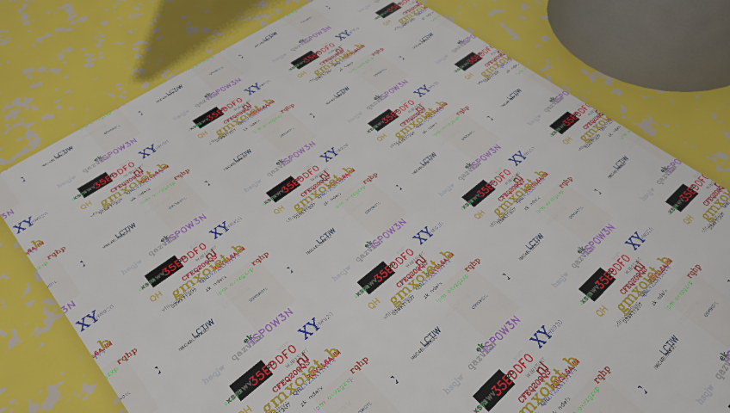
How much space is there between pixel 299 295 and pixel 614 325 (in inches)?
4.13

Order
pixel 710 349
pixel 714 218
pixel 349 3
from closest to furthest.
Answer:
pixel 710 349 < pixel 714 218 < pixel 349 3

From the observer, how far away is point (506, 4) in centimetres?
29.3

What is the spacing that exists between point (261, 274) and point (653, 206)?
0.147 m

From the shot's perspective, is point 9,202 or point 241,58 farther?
point 241,58

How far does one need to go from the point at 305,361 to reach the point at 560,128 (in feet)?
0.461

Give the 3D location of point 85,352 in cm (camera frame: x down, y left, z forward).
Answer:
(4.9, 9.3, 19.2)

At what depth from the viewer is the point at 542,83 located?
10.07 inches

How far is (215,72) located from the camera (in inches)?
10.50

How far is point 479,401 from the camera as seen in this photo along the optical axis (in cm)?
17.6

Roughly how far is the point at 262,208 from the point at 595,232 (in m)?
0.124

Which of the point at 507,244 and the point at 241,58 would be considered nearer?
the point at 507,244

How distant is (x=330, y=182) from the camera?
0.745 feet

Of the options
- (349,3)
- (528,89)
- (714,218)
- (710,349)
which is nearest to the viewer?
(710,349)

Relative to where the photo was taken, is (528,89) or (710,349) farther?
(528,89)

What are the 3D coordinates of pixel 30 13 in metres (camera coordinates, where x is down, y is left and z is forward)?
(-0.101, 0.175, 0.302)

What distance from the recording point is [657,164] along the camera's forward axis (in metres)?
0.227

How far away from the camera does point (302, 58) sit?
10.66 inches

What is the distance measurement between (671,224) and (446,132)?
9.1 centimetres

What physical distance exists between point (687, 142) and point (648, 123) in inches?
0.66

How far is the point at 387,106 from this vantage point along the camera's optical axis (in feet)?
0.822

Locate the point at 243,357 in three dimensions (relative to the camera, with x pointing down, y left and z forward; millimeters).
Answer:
(49, 39, 187)

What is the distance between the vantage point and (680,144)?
9.29 inches
